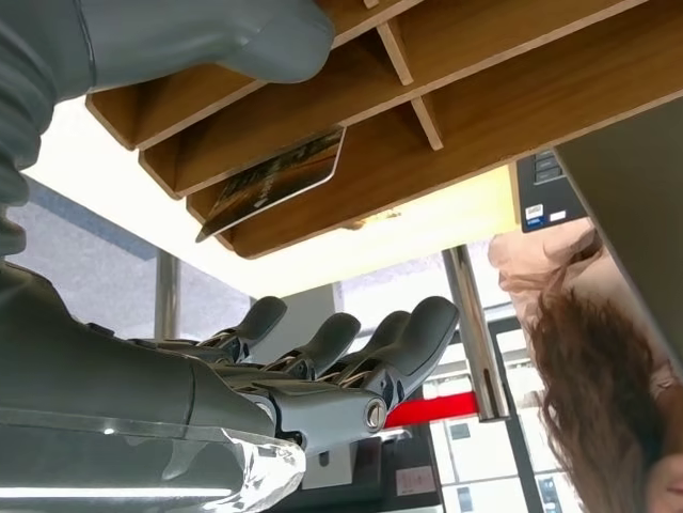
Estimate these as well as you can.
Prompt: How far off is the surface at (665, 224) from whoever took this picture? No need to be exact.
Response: Approx. 156 mm.

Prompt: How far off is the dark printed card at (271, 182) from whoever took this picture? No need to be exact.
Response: Approx. 150 mm.

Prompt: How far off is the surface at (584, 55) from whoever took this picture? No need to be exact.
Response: Approx. 155 mm.

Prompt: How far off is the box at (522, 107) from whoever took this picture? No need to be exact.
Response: Approx. 157 mm.

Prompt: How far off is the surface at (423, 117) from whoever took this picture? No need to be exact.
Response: Approx. 153 mm.

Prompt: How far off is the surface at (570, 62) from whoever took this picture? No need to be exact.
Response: Approx. 156 mm.

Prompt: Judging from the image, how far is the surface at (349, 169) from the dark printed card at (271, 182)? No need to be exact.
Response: Approx. 42 mm.

